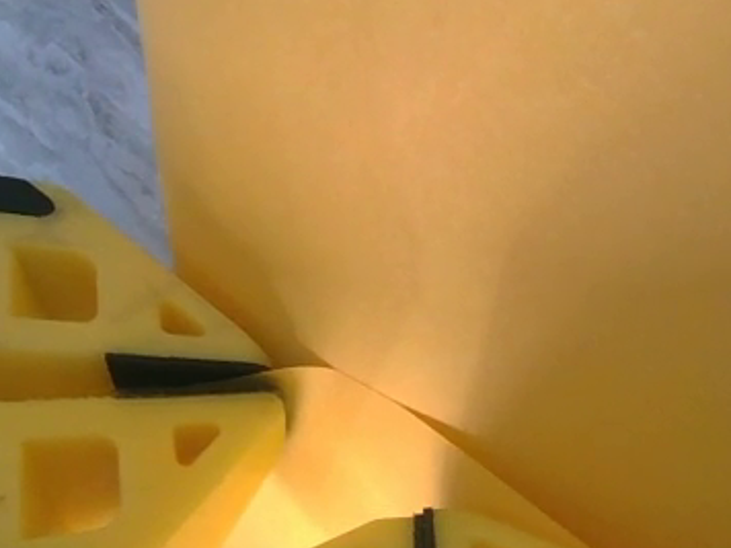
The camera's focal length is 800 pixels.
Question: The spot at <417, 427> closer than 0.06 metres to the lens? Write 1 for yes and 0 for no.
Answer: 0

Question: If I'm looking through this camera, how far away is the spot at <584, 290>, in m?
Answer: 0.074 metres

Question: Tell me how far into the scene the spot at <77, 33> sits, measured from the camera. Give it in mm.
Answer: 123 millimetres

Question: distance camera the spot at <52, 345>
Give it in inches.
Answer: 3.8 inches

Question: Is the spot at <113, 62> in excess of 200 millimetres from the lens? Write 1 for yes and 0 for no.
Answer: 0

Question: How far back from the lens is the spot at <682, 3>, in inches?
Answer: 2.3 inches

